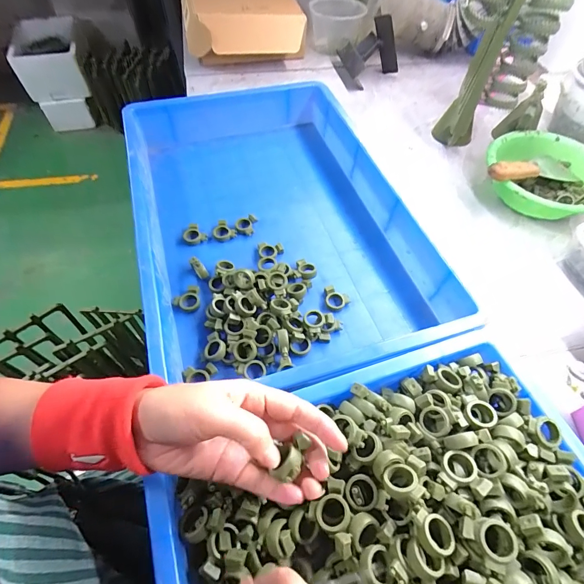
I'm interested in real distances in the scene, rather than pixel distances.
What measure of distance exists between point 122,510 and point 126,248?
1.498 meters

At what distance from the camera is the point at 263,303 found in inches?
17.87

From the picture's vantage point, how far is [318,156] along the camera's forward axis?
0.665m

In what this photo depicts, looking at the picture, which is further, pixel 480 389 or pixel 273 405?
pixel 480 389

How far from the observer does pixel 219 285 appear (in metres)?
0.488

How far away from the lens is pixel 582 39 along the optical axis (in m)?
0.770

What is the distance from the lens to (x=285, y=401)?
27.8 cm

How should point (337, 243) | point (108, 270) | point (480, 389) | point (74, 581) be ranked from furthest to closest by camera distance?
point (108, 270) → point (337, 243) → point (480, 389) → point (74, 581)

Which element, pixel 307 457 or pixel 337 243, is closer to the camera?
pixel 307 457

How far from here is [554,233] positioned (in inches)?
22.71

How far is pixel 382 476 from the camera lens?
0.941ft

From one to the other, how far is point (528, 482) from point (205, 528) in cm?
26.5

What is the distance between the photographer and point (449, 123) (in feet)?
2.170

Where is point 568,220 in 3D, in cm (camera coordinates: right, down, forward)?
(45.6, -11.7, 58.3)

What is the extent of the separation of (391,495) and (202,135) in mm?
649

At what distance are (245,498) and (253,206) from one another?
43.9cm

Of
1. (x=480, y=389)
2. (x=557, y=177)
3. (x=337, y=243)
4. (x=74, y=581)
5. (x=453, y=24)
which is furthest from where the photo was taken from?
(x=453, y=24)

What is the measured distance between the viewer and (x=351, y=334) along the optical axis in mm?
469

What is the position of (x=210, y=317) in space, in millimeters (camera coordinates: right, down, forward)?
(-105, 33, 455)

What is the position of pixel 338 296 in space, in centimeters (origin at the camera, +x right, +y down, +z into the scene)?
(6.3, 0.6, 48.4)

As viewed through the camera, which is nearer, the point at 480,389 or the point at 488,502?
the point at 488,502

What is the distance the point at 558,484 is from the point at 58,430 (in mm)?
394

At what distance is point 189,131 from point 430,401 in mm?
608
